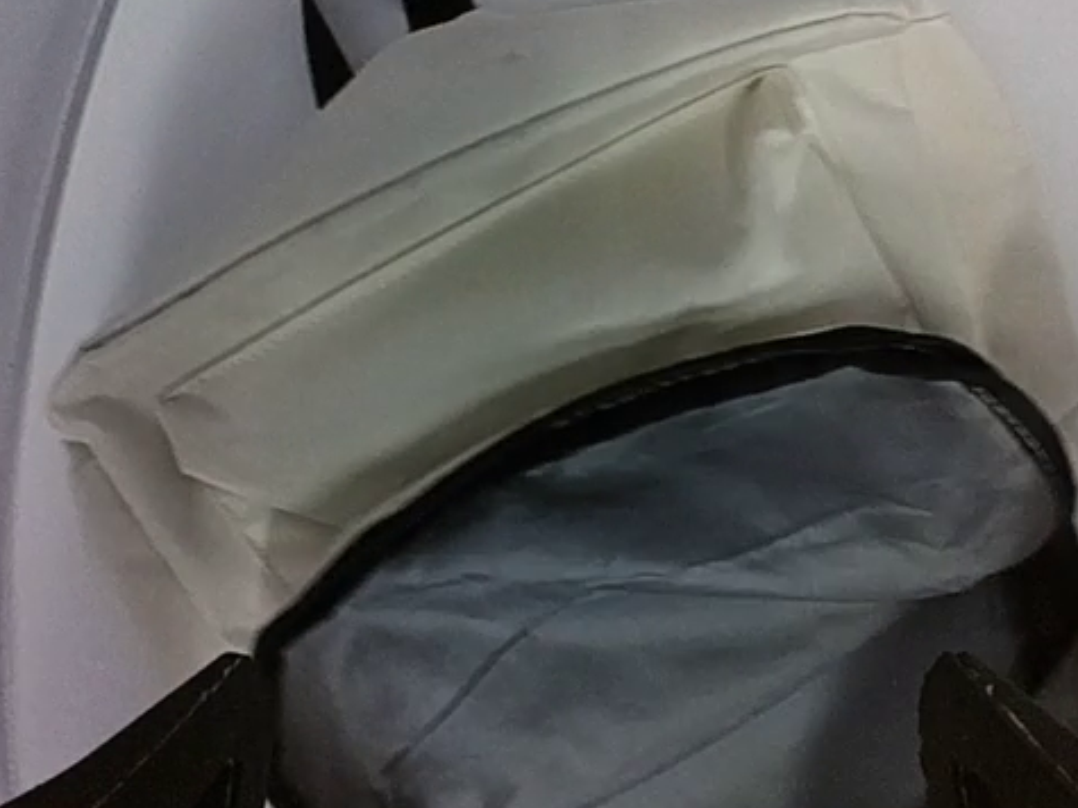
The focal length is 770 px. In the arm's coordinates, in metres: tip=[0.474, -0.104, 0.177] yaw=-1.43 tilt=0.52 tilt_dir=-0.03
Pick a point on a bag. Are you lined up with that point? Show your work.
Bag: at (595, 448)
Going straight down, the gripper lands at: (567, 527)
Gap right in the picture: about 0.008 m
Gap up in the picture: about 0.023 m
Picture right, in the arm's axes = (cos(yaw), sin(yaw)) = (cos(-1.43), sin(-1.43)) = (0.140, -0.990)
Picture up, in the arm's axes = (-sin(yaw), cos(yaw)) = (0.990, 0.140)
Move = gap right * picture right + gap up * picture up = 0.008 * (0.140, -0.990) + 0.023 * (0.990, 0.140) = (0.024, -0.005) m
New position = tip + move = (0.474, -0.104) + (0.024, -0.005) = (0.498, -0.109) m
Distance to move = sqrt(0.024^2 + (-0.005)^2) = 0.025 m
Lined up (within 0.02 m)? 0.025 >= 0.02, so no
